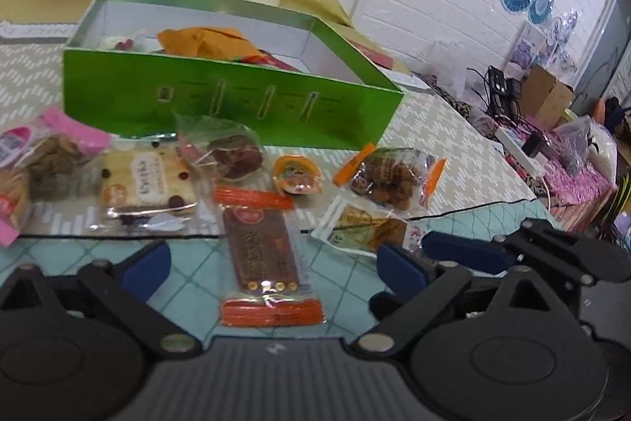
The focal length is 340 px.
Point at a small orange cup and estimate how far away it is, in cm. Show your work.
Position in the image: (298, 173)
Edge pixels: (272, 175), (320, 175)
Apparent size = 320 - 272 = 48 px
Real size: about 3.7 cm
Depth = focal length * real size / apparent size = 340 * 3.7 / 48 = 26.2 cm
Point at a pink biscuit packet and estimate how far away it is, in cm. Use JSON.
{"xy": [9, 173], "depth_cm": 12.4}
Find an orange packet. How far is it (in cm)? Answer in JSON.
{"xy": [209, 38], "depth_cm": 26.7}
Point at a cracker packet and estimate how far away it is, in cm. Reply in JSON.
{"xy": [146, 182], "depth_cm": 19.0}
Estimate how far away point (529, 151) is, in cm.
73.5
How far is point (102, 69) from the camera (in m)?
0.190
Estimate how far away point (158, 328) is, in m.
0.063
